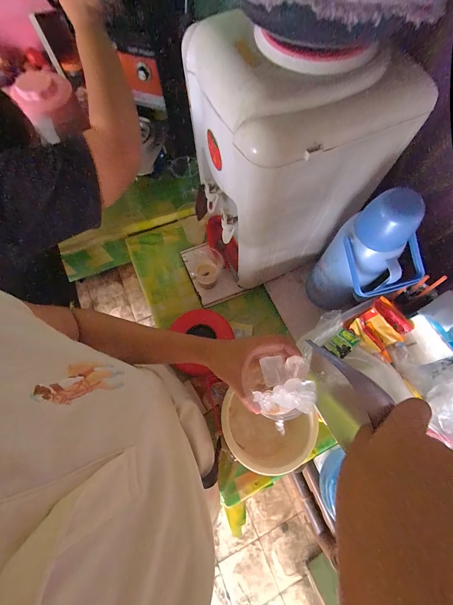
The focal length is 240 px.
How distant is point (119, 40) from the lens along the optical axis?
1.912 ft

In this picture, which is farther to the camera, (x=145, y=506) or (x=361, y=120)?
(x=361, y=120)

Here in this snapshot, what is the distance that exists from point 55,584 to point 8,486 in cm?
5.1

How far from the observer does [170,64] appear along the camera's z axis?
60.8 centimetres

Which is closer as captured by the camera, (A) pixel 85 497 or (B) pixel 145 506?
(A) pixel 85 497

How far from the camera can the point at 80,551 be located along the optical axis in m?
0.13

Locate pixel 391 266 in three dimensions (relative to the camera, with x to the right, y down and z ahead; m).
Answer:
(0.312, -0.068, 0.453)

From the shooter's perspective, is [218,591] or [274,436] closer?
[274,436]

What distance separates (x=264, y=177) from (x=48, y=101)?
0.71 m

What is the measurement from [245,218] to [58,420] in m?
0.41

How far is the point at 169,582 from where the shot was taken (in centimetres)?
16.2

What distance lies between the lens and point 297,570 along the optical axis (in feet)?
3.43

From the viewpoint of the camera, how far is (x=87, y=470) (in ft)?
0.52

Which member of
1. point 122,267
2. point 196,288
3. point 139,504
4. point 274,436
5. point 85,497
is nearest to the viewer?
point 85,497

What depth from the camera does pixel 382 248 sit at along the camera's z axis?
43.6cm

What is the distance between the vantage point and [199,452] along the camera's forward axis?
15.51 inches

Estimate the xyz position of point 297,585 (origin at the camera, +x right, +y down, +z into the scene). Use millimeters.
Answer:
(309, 1213, 1034)

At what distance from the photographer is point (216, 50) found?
0.38 metres

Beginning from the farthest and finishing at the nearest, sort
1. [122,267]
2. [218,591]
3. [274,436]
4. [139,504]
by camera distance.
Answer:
1. [122,267]
2. [218,591]
3. [274,436]
4. [139,504]

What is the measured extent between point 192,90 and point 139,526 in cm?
59.5

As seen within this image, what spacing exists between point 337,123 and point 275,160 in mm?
101

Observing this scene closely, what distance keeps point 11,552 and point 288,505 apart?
1.36 m

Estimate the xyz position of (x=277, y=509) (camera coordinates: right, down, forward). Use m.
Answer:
(0.240, 0.959, 1.120)
